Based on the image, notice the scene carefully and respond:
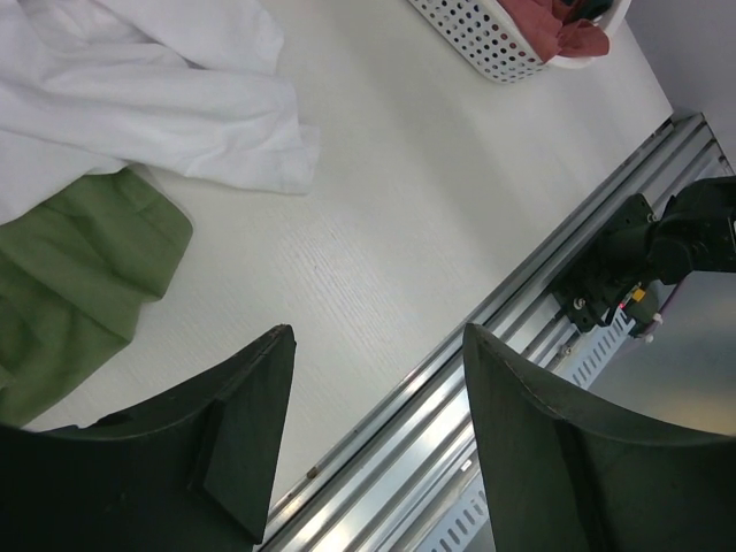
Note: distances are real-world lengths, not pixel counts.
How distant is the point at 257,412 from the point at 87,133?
0.242m

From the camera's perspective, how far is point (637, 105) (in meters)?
0.591

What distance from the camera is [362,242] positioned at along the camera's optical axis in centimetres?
39.8

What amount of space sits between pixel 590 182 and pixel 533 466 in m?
0.530

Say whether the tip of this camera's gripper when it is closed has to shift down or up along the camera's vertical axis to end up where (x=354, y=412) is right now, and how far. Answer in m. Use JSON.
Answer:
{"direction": "down", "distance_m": 0.095}

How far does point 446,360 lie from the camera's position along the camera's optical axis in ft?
1.394

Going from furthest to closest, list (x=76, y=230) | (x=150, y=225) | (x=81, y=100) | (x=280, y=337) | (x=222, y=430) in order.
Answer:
1. (x=150, y=225)
2. (x=76, y=230)
3. (x=81, y=100)
4. (x=280, y=337)
5. (x=222, y=430)

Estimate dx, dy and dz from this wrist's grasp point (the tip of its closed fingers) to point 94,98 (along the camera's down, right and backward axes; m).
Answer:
(-0.121, -0.161, -0.105)

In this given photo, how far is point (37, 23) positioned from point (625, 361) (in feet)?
1.984

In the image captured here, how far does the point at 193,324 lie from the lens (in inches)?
13.06

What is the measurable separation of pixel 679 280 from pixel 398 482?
1.061ft

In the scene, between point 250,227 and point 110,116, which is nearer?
point 110,116

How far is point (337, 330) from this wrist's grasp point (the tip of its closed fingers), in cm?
23.4

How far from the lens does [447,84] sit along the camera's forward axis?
45.7cm

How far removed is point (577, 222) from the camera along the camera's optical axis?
1.701 feet

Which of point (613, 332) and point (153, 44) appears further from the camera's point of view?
point (613, 332)

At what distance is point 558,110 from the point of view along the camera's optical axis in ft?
1.718

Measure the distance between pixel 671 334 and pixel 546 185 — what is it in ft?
0.849

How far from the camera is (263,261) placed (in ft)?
1.177

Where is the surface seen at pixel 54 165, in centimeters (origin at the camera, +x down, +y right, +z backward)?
(-6.6, -18.7, -26.0)

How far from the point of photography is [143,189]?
1.038ft

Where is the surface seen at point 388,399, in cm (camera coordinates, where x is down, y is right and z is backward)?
(10.7, 1.2, -39.3)

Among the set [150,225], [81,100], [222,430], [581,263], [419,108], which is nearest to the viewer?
[222,430]

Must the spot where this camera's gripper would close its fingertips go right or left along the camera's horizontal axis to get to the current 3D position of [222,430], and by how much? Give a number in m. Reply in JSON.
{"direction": "left", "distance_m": 0.029}

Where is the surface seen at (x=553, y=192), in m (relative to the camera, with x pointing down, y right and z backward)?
(-0.095, 0.204, -0.506)

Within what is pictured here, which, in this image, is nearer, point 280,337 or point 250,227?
point 280,337

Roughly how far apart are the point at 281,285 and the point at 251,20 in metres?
0.205
